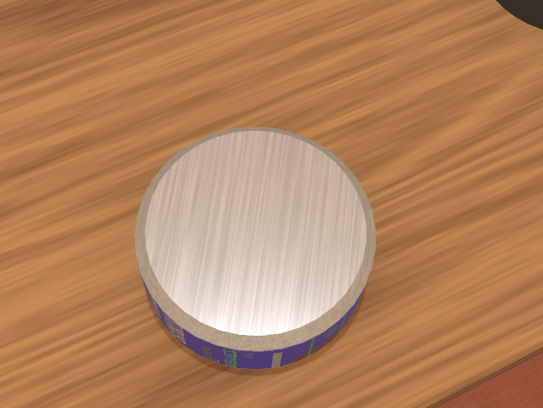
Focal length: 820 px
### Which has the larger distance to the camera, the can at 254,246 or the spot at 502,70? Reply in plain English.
The spot at 502,70 sits farther back.

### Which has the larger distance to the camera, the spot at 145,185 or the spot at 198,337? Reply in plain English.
The spot at 145,185 sits farther back.

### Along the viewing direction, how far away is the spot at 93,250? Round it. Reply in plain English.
The spot at 93,250 sits about 32 cm away.

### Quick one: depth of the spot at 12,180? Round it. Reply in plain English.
33 cm.

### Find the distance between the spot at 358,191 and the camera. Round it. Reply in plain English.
The camera is 29 cm from the spot at 358,191.

